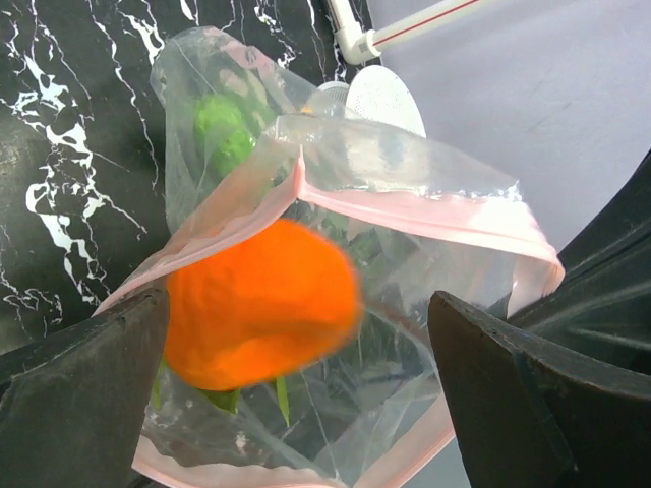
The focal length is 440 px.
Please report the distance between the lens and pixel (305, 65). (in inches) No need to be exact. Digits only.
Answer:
21
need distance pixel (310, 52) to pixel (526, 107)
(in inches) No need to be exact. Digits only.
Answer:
13
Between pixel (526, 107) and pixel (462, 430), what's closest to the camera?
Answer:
pixel (462, 430)
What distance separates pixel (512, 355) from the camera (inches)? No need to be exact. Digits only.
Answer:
4
